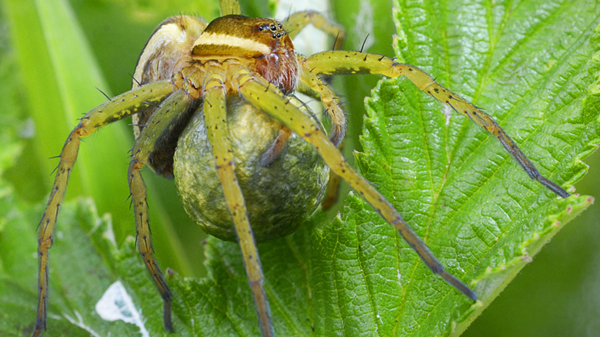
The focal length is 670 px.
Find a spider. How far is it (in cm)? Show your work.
Location: (265, 87)
Edge pixels: (62, 155), (487, 115)
Span in the image = sqrt((487 - 62)**2 + (155 - 115)**2) = 427 px
Physical span ~ 3.2 cm
Depth = focal length * physical span / span in the image = 670 * 3.2 / 427 = 5.0 cm
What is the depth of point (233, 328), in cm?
4.8
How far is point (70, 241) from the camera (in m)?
0.06
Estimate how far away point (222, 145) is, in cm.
4.4
